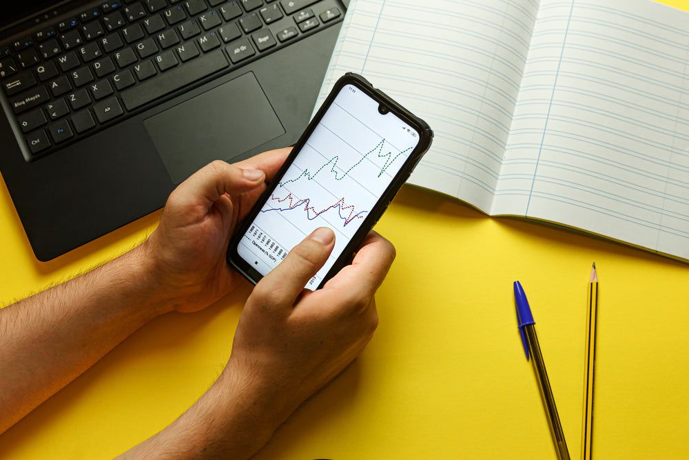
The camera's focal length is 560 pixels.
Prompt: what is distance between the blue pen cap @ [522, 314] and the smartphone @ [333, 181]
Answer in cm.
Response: That's roughly 17.0 cm.

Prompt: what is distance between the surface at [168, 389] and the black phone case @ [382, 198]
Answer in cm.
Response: That's roughly 21.3 cm.

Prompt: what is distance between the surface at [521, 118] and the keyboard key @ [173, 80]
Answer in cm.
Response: That's roughly 27.7 cm.

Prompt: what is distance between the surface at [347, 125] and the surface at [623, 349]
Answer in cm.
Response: That's roughly 26.2 cm.

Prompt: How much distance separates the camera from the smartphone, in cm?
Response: 39.7 cm or so.

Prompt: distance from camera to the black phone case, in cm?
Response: The depth is 38.4 cm.

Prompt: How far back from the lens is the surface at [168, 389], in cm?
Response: 41.4 cm from the camera.

